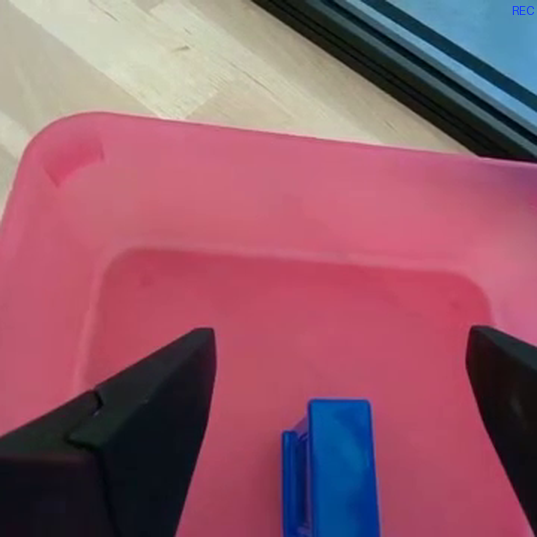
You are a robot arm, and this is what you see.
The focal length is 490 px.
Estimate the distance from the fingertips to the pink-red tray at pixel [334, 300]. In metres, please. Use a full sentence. The distance from the fingertips to the pink-red tray at pixel [334, 300] is 0.096 m.
